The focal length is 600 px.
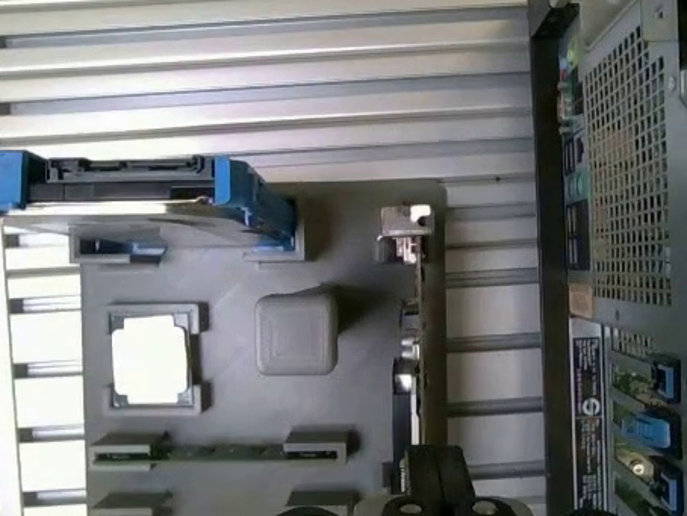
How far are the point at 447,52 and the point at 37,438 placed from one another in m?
0.345

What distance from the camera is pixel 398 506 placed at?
10.6 centimetres

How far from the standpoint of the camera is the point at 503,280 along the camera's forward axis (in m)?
0.353

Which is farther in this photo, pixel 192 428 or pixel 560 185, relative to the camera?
pixel 192 428

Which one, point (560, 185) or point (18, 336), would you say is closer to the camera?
point (560, 185)

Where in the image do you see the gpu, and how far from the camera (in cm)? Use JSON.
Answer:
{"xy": [409, 350], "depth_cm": 28.2}

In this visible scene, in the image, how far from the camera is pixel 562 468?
0.332 m

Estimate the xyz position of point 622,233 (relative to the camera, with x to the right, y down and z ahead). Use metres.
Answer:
(0.123, -0.011, 0.254)

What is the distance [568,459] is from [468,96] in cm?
22.2

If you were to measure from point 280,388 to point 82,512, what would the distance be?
14.7cm

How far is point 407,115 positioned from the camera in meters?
0.360

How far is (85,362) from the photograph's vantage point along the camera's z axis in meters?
0.366

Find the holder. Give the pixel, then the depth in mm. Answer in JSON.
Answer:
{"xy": [271, 261], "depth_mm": 326}

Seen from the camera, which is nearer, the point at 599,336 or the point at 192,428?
the point at 599,336

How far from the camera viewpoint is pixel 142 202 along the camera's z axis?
0.211 metres

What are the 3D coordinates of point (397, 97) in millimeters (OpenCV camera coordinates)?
(33, -97, 361)

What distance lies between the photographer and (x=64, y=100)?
1.245 feet

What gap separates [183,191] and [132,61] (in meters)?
0.207

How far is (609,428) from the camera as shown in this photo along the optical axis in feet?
1.075
